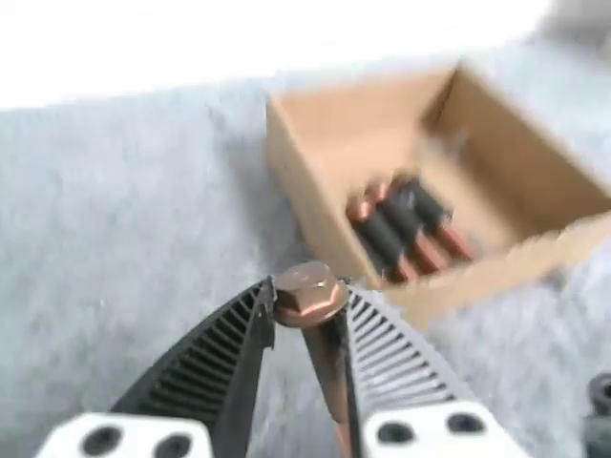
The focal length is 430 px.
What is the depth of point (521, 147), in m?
0.27
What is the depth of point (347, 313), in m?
0.11
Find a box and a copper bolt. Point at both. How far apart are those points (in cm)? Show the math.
Box: pixel (315, 182), depth ≈ 22.5 cm
Copper bolt: pixel (305, 289), depth ≈ 11.0 cm
Offset in the image plane ≈ 4.0 cm
Depth offset = 22.5 - 11.0 = 11.5 cm
Straight-line distance = √(offset in the image plane² + depth offset²) = √(4.0² + 11.5²) = 12.2 cm
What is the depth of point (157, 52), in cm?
35.8
